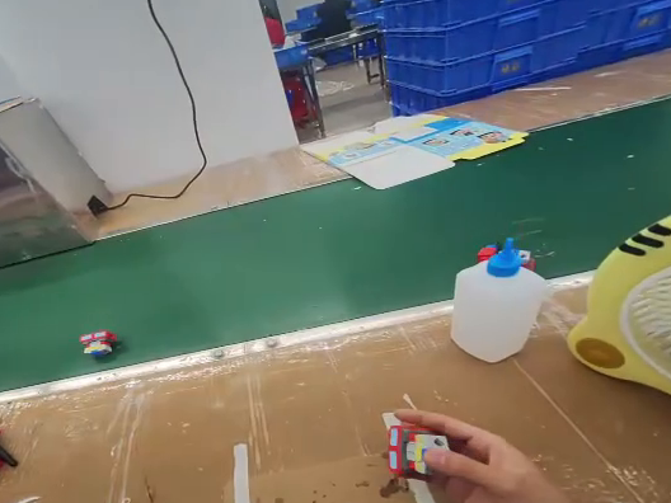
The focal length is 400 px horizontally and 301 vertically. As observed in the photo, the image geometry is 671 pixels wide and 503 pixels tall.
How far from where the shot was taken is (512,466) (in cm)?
28.8

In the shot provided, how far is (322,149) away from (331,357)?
0.926m

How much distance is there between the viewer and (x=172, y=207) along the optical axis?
107.5cm

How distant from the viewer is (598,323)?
426 millimetres

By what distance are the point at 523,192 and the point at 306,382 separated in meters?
0.698

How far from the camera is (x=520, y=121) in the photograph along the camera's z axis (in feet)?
3.811

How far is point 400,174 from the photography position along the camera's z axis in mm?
1027

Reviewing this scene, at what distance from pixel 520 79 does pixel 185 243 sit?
126.1cm

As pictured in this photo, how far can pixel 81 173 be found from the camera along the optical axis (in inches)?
44.88

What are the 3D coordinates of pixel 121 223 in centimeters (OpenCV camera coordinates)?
(-59.8, -10.6, 105.2)

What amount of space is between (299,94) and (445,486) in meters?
4.030

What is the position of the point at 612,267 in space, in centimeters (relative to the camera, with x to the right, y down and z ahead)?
(23.1, 2.3, 38.9)

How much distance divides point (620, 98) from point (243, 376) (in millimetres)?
1264

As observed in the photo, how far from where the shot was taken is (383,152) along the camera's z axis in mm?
1156

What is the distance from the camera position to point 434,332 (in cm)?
53.9

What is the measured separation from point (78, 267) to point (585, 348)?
982mm

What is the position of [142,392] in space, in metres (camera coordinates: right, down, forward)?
(-0.271, 0.261, 0.490)

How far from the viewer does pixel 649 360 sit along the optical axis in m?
0.411
